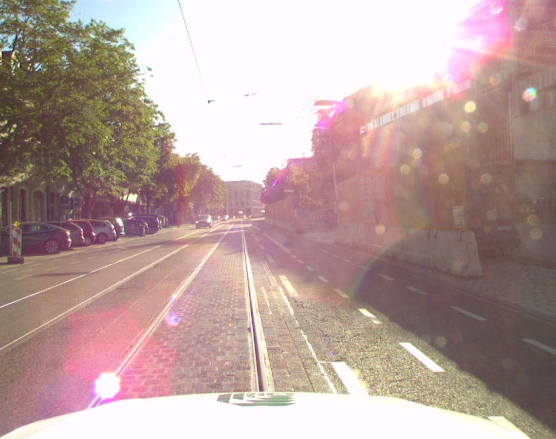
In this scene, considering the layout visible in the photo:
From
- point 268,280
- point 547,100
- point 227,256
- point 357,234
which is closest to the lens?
point 268,280

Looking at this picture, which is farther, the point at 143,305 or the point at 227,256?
the point at 227,256

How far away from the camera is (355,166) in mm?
72133

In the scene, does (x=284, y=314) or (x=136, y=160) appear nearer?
(x=284, y=314)

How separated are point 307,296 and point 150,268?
21.5ft

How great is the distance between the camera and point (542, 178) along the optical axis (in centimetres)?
3814

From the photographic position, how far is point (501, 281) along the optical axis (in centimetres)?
973

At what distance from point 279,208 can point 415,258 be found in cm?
4211

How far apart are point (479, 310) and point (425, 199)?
20.3ft

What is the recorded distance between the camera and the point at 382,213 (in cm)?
1686

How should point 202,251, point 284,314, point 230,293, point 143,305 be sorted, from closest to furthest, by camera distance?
point 284,314 → point 143,305 → point 230,293 → point 202,251

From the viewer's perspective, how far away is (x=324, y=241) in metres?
25.2

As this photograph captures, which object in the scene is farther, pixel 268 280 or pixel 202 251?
pixel 202 251

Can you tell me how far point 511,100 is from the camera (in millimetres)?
40780

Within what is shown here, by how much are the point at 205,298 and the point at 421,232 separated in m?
7.30

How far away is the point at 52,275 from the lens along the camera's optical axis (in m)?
12.5

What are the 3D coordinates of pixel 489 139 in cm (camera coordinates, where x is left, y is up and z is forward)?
(-1900, 717, 4417)

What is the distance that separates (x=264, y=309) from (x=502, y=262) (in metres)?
7.69

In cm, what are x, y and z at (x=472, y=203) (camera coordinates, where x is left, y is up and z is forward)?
(-556, 45, 1399)

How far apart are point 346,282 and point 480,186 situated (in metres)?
6.42

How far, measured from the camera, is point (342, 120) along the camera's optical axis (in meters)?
78.6

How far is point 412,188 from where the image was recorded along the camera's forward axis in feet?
45.2

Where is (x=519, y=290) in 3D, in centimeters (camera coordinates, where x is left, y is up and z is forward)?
(-422, -124, 864)
